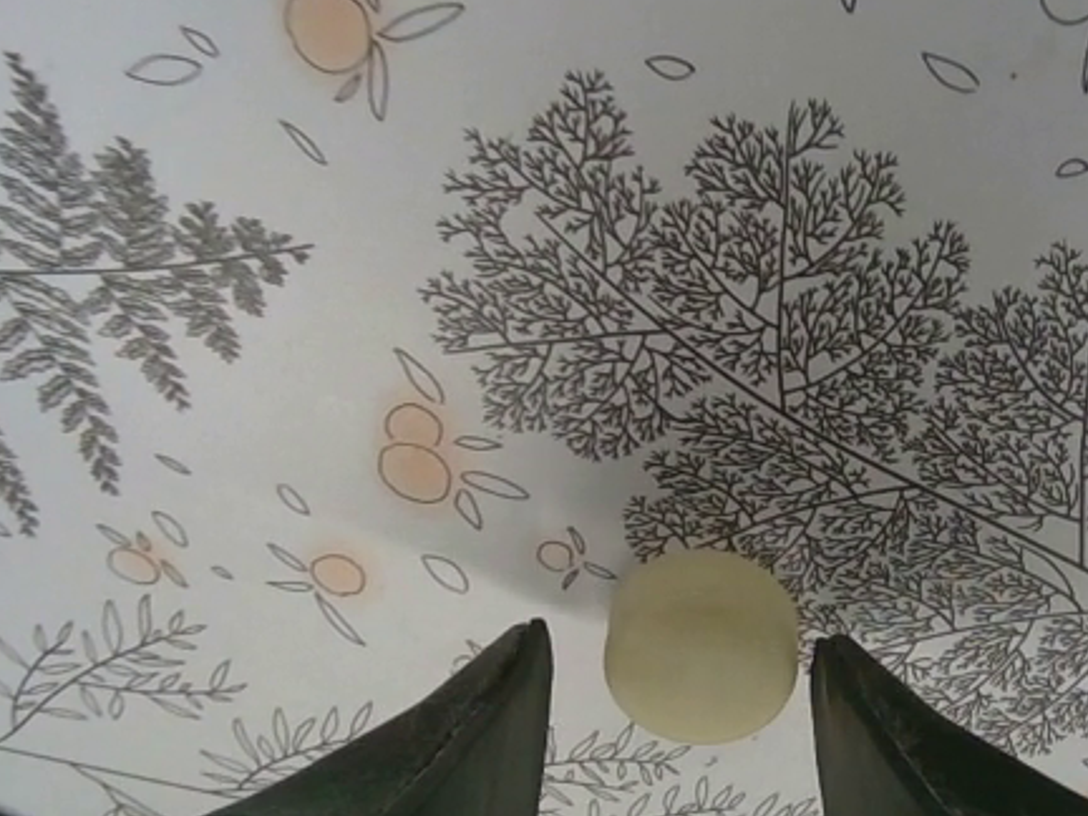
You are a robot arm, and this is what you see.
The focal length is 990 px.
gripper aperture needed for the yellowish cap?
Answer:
Maybe 2.8 cm.
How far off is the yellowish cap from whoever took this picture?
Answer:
Roughly 14.2 cm from the viewpoint.
